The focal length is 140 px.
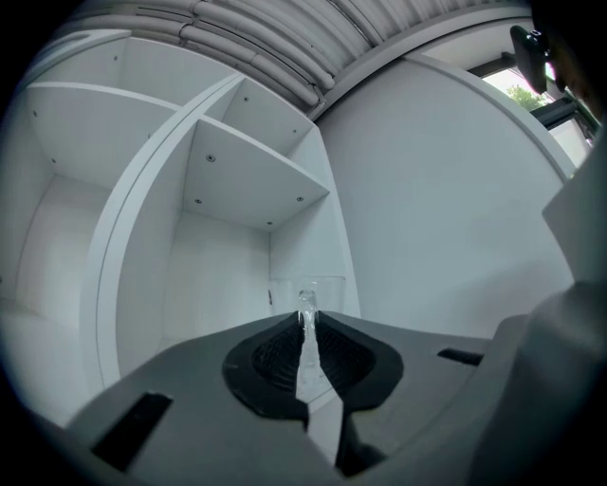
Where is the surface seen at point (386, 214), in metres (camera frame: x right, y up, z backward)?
(0.327, 0.112, -0.525)

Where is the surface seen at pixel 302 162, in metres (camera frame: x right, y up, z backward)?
(-0.009, 0.244, -0.409)

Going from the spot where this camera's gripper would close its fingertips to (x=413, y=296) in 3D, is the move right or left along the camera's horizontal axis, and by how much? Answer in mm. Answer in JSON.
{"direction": "right", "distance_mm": 353}

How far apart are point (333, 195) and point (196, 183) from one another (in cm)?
27.8

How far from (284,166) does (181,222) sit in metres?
0.266

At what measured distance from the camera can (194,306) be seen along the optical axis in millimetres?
243

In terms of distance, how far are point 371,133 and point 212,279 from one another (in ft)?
3.166

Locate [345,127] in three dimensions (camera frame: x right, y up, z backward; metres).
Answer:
(0.275, 0.772, -0.799)

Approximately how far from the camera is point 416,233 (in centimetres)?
42.7

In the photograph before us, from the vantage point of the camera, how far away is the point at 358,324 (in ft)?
0.268

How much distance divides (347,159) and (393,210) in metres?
0.426

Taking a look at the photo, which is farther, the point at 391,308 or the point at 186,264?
the point at 391,308

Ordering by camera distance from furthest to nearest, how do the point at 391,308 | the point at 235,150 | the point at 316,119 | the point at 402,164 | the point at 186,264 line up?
the point at 316,119
the point at 402,164
the point at 391,308
the point at 186,264
the point at 235,150

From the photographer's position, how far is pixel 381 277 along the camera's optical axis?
492 mm

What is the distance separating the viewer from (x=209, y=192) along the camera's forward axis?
0.252 metres

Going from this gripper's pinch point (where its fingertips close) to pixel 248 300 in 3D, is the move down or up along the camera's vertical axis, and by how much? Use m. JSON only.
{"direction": "down", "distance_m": 0.095}

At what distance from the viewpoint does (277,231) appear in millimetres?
413

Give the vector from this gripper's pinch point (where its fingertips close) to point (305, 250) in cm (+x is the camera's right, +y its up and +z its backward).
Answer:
(-0.6, 3.5, -20.4)

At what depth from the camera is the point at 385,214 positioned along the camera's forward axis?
1.732ft

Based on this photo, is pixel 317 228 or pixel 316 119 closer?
pixel 317 228

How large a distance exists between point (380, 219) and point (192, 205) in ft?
2.054

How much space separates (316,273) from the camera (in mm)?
280

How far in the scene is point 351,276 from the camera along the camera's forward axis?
0.790ft

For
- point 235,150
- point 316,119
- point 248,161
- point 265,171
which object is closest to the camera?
point 235,150

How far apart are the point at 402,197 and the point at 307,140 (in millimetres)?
414

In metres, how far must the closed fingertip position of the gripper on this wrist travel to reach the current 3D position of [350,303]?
0.138

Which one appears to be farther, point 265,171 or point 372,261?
point 372,261
